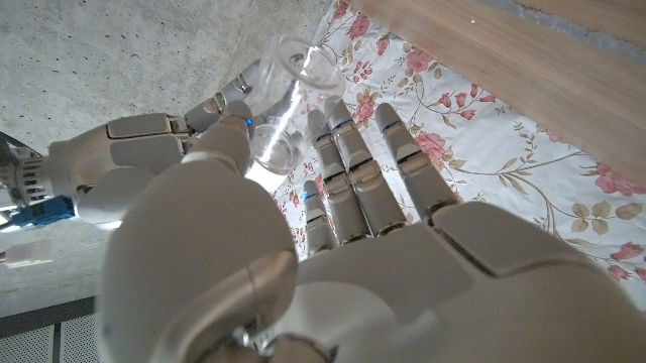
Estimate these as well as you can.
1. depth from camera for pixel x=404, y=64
Looks like 52.8 centimeters.
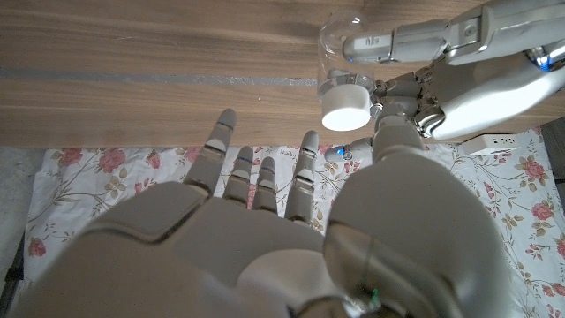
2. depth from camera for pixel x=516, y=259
Looks like 63.4 centimeters.
